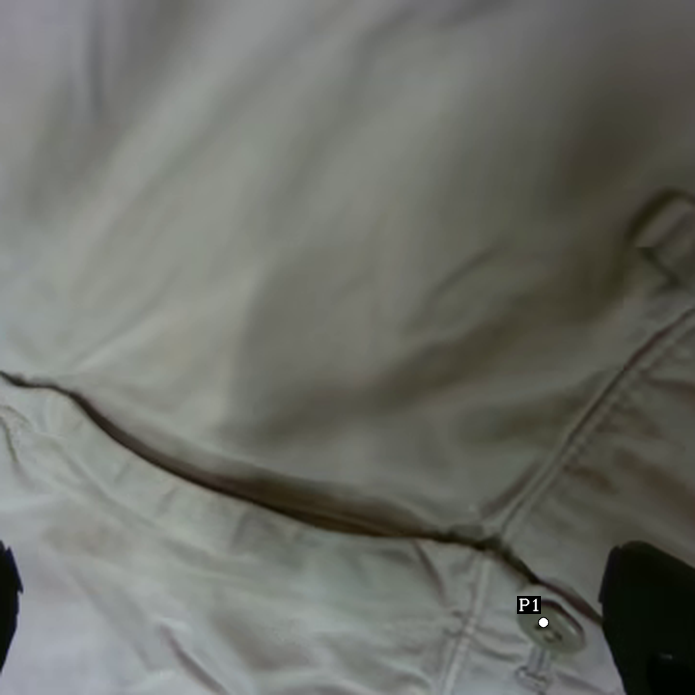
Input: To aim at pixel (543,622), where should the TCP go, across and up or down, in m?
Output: It needs 0.064 m right and 0.068 m down.
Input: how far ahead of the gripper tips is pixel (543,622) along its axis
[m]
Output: 0.052 m forward.
